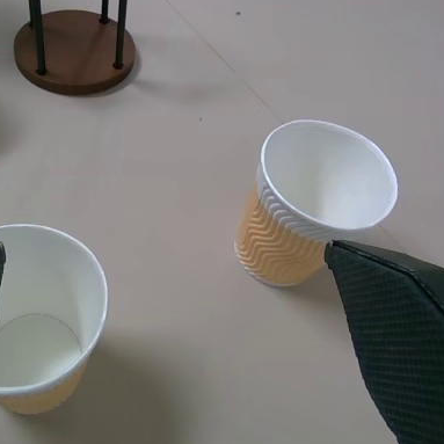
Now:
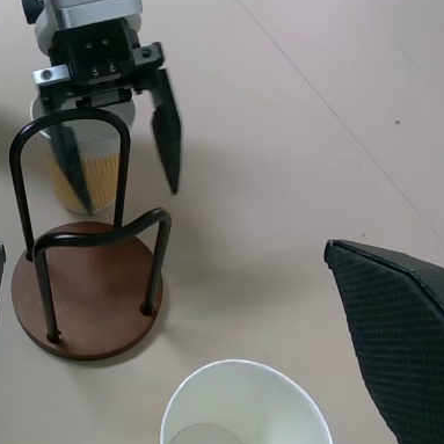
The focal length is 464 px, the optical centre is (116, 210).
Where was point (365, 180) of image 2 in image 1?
[202, 69]
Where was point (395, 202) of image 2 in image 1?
[231, 86]
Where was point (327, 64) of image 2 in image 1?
out of view
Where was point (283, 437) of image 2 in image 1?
[87, 304]
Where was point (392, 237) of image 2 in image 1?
[227, 118]
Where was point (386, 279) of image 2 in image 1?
on the gripper
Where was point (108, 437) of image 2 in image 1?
out of view
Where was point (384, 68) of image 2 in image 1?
out of view
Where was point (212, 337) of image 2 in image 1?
hidden
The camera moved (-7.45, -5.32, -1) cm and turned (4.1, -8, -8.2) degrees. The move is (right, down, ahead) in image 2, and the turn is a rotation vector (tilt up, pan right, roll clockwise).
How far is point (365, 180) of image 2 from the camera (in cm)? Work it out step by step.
In image 1: (202, 69)
Lens distortion: small
Corrected for the turn = (202, 69) rotated by (-4.1, 8, 8.2) degrees = (286, 118)
Shift in x = 286 − 365 = -79 px
Pixels from centre = 286 − 116 = 170 px
Depth = (focal length × move right − pixels from centre × move ahead) ÷ shift = (464 × (-7.45) − 170 × (-1)) ÷ (-79) = (-3456.8 − (-170)) ÷ (-79) = -3286.8 ÷ (-79) = 41.6 cm
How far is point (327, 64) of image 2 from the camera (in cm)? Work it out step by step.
In image 1: out of view, so can't triangulate
Depth by eye ≈ 51.6 cm
